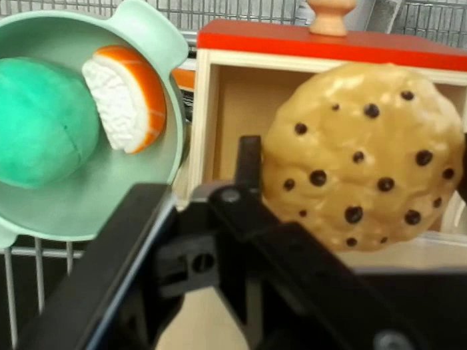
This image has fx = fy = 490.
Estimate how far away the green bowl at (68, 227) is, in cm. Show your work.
Real span ≈ 11.6 cm
Edge pixels: (53, 11), (80, 240)
Apparent span = √((80 - 53)² + (240 - 11)²) = 231 px
Distance = focal length × real span / apparent span = 490 × 11.6 / 231 = 24.6 cm
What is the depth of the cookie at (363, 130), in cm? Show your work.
Real span ≈ 6.4 cm
Edge pixels: (360, 250), (365, 63)
Apparent span = √((365 - 360)² + (250 - 63)²) = 187 px
Distance = focal length × real span / apparent span = 490 × 6.4 / 187 = 16.8 cm
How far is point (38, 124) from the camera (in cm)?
22.5
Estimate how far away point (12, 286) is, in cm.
32.3
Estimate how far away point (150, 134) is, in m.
0.258
